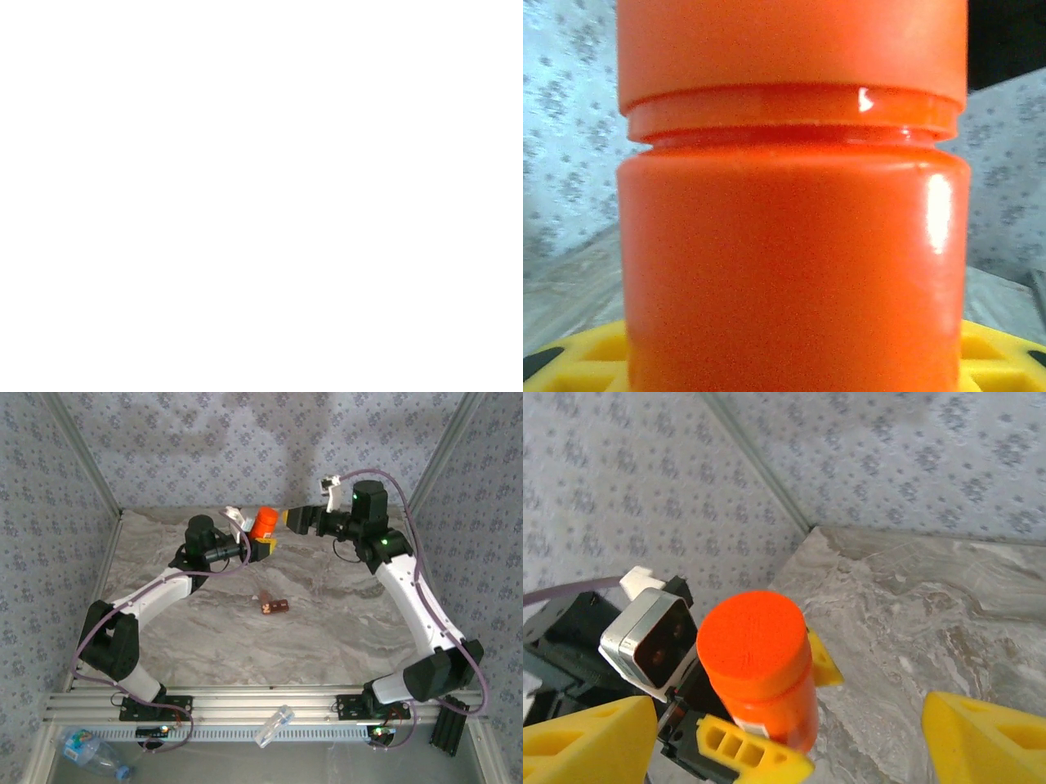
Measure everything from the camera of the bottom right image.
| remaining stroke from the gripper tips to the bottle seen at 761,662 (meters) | 0.036 |
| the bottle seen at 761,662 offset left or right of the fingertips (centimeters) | left by 1.1 |
